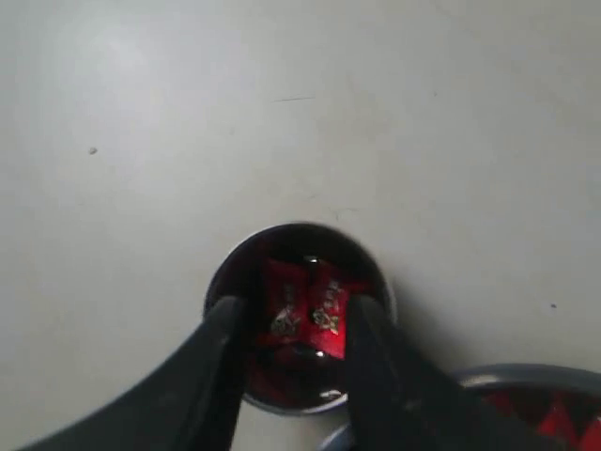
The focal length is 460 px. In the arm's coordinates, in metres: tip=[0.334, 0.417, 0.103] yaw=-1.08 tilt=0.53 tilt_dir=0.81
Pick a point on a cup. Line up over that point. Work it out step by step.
Cup: pixel (370, 269)
Where the gripper would land: (328, 306)
Error right in the picture ≈ 0.019 m
Error up in the picture ≈ 0.016 m
Picture right, in the arm's axes = (cos(yaw), sin(yaw)) = (cos(-1.08), sin(-1.08)) = (0.471, -0.882)
Picture up, in the arm's axes = (-sin(yaw), cos(yaw)) = (0.882, 0.471)
Move = error right × picture right + error up × picture up = 0.019 × (0.471, -0.882) + 0.016 × (0.882, 0.471) = (0.023, -0.009) m
Target = tip + move = (0.334, 0.417) + (0.023, -0.009) = (0.357, 0.408) m
Distance to move = √(0.023² + (-0.009)²) = 0.025 m
Lined up to begin with (within 0.02 m)? 0.025 ≥ 0.02, so no
